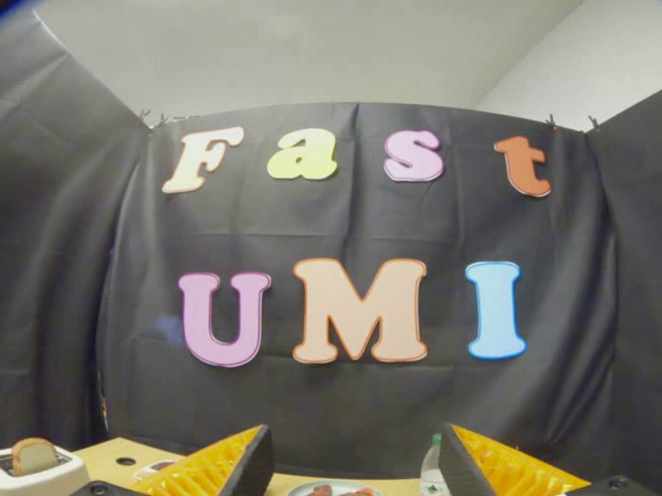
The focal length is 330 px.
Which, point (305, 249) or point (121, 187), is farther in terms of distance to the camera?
point (121, 187)

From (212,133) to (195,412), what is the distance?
112.3 cm

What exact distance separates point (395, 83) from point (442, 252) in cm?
182.4

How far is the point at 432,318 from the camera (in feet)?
2.708

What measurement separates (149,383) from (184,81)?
2289mm

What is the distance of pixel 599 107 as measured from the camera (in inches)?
37.87

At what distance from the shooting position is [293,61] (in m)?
1.917

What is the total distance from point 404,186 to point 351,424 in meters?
0.801

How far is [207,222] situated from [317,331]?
536 mm

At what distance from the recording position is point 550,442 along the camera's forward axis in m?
0.631

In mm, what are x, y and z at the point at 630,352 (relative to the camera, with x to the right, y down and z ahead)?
(889, 306, 635)

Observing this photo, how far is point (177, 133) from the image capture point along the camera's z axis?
1.208 metres

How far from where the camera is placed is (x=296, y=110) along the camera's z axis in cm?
116.1

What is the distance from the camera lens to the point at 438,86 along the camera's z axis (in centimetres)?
205.8

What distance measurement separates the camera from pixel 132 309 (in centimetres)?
95.2

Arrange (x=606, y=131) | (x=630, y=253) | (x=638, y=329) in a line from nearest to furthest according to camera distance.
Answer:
(x=638, y=329) < (x=630, y=253) < (x=606, y=131)

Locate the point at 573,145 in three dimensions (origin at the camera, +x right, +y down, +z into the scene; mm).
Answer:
(896, -508, 968)

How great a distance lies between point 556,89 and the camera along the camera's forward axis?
1261 mm

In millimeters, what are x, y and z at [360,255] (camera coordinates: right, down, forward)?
(80, 21, 915)

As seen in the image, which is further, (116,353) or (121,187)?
(121,187)

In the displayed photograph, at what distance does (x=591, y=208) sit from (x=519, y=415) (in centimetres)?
79.7

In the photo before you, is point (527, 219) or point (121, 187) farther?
point (121, 187)

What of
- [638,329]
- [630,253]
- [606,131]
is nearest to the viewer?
[638,329]
